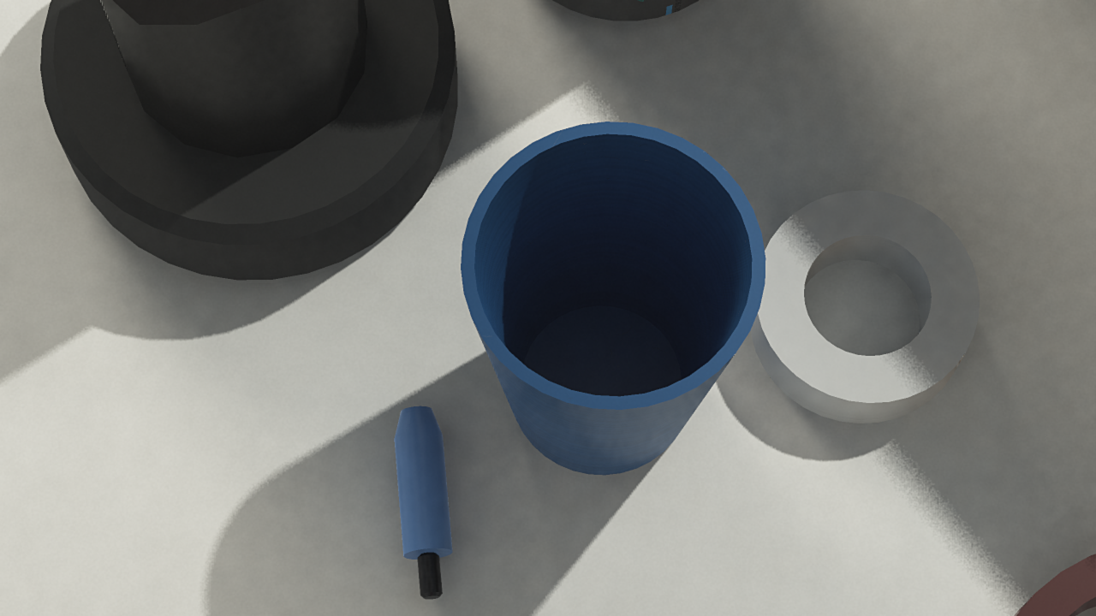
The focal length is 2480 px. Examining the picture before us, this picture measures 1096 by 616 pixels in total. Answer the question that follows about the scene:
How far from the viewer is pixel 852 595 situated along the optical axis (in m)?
0.62

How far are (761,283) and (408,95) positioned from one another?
0.12m

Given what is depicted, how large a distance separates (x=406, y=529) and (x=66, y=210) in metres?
0.13

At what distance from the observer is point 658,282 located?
0.61m

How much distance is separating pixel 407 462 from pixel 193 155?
9.3 cm

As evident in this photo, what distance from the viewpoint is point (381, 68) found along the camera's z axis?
62.2 cm

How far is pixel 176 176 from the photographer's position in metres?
0.61

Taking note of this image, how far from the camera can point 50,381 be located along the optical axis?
24.91 inches

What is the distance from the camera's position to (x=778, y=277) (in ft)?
2.04

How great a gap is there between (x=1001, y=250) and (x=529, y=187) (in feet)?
0.49

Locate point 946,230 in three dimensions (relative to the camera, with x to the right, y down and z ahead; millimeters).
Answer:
(101, -20, 627)

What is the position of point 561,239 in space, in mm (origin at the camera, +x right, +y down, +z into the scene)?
(3, -17, 595)

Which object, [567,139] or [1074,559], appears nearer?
[567,139]

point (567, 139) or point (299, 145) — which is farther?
point (299, 145)

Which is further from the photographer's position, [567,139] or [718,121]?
[718,121]

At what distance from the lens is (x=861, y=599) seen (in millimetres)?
617

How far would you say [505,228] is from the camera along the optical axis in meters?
0.56

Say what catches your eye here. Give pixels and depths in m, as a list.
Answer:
- cup (610, 288): 0.626 m
